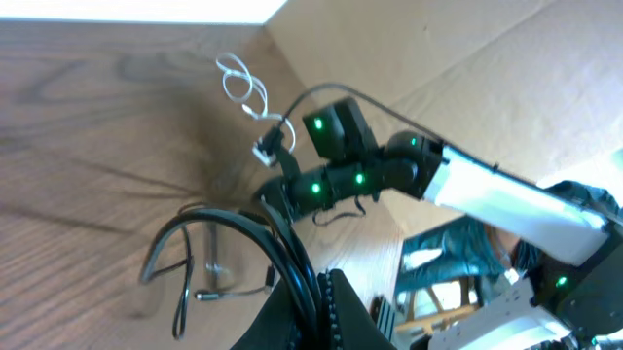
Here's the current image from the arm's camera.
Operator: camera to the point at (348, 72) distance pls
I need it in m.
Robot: Around 0.909 meters.
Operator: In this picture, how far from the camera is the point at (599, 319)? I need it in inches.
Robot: Around 12.8 inches.
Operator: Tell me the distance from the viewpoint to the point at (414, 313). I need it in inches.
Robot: Around 86.6 inches.
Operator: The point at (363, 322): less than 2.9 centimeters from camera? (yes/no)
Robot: No.
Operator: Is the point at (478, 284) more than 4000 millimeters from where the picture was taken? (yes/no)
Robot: No.
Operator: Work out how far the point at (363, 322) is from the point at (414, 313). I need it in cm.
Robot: Around 243.5 centimeters.
